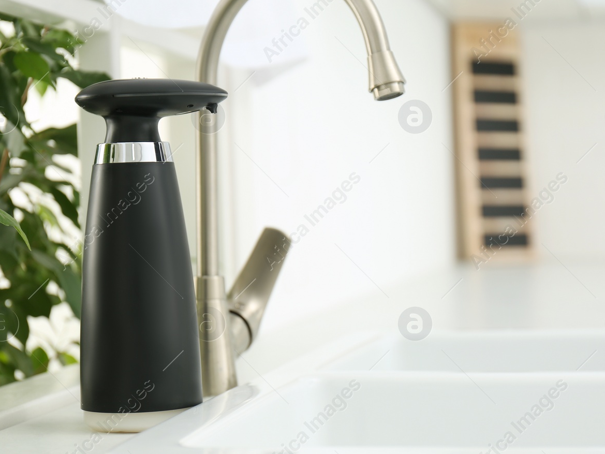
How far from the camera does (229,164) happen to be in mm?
1480

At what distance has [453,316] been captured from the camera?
1.36 m

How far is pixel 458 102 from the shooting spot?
3.68 meters

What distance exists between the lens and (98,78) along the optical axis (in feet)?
2.84

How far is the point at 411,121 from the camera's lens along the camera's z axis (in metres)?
2.91

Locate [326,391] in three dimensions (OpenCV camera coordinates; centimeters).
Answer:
(2, 15, 68)

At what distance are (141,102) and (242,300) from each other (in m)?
0.28

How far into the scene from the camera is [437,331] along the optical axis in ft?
3.34

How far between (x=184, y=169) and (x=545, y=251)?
115 inches

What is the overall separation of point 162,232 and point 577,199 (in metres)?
3.57

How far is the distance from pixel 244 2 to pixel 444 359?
1.82 ft

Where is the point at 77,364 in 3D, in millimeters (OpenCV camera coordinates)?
(-293, 180, 989)

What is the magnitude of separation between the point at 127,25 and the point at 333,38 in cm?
107

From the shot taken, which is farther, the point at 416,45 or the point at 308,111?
the point at 416,45

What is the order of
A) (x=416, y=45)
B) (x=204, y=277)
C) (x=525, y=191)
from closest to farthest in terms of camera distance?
(x=204, y=277) < (x=416, y=45) < (x=525, y=191)

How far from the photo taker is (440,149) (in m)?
3.50

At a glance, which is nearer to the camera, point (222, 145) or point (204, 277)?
point (204, 277)

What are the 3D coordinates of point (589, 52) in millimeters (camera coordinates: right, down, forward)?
(1458, -888, 3801)

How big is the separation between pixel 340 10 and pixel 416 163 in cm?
105

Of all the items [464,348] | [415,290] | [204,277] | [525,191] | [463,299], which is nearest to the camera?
[204,277]

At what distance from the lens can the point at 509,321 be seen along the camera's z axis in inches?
49.6

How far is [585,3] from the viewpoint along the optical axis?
3.35 metres

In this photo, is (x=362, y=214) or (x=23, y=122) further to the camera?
(x=362, y=214)
